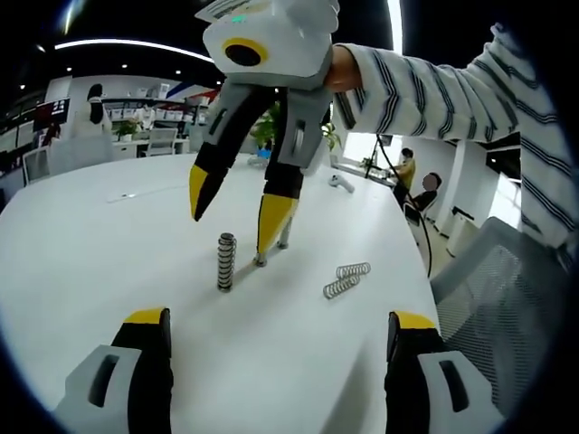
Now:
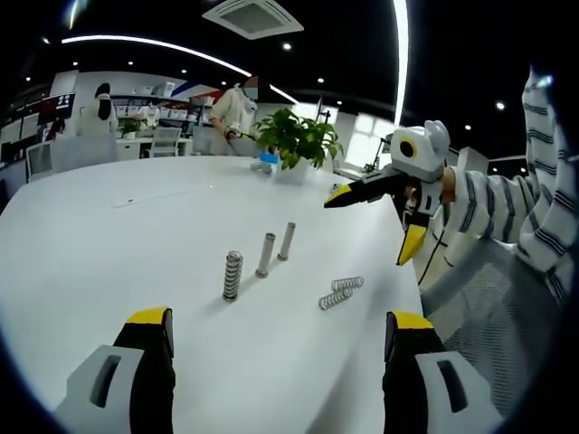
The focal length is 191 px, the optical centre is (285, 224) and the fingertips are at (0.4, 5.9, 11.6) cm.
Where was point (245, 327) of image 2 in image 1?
[242, 319]
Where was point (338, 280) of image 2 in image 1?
[344, 267]
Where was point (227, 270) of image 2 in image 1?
[220, 256]
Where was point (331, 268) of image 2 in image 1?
[334, 256]
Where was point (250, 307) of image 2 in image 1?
[247, 297]
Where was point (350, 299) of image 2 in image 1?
[358, 286]
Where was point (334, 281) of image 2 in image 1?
[339, 268]
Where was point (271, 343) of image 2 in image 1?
[272, 336]
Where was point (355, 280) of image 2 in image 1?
[362, 266]
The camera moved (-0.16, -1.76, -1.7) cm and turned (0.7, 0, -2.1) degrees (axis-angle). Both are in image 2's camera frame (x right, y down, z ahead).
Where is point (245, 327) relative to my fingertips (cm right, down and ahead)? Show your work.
In image 1: (242, 319)
Lens distortion: too large to triangulate
Depth by eye ~ 16.2 cm
Right of the camera ~ -3.8 cm
Down from the camera ~ 9.9 cm
Offset = (right, down, depth) - fingertips = (-3.8, 9.9, 16.2) - (0.4, 5.9, 11.6) = (-4.2, 4.0, 4.6) cm
Between the fingers? no
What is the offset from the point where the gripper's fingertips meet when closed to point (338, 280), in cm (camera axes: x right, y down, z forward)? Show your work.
In image 1: (344, 267)
Lens distortion: small
With the camera's turn undone = (344, 267) rotated by (-0.7, 0, 2.1) degrees = (343, 272)
Shift in y = 272 - 280 = -8 px, too small to triangulate
Depth by eye ~ 25.0 cm
Right of the camera ~ 7.5 cm
Down from the camera ~ 7.8 cm
Offset = (right, down, depth) - fingertips = (7.5, 7.8, 25.0) - (0.4, 5.9, 11.6) = (7.1, 1.9, 13.4) cm
Between the fingers? no
